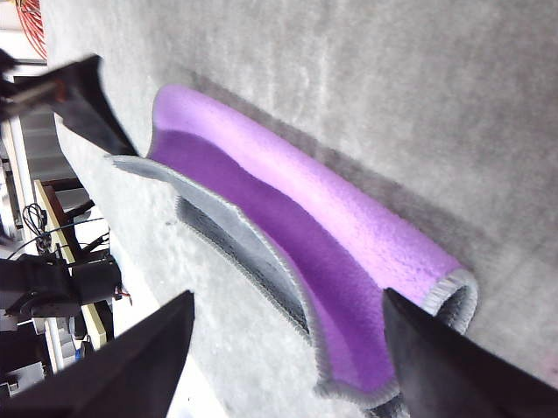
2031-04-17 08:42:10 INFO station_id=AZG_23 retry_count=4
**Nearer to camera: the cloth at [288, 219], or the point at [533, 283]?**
The point at [533, 283].

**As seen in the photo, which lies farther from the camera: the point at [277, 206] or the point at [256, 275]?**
The point at [256, 275].

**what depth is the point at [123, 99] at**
44.4 centimetres.

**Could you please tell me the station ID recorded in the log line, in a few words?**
The station ID is AZG_23.

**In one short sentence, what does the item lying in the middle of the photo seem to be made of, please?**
It seems to be made of soft, fuzzy fabric.

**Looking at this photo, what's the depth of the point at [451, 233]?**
15.0 centimetres.

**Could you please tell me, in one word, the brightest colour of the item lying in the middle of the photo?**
Purple

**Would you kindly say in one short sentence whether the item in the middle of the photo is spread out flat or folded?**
It is loosely folded, with its edges curling up.

